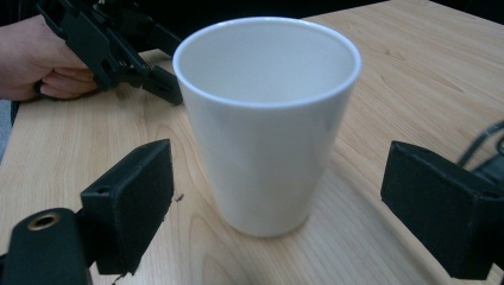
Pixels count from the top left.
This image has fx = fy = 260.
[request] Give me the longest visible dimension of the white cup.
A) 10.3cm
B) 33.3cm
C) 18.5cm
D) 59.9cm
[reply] A
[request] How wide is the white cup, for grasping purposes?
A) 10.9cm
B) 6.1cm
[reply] B
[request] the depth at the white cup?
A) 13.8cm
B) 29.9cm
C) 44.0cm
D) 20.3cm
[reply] A
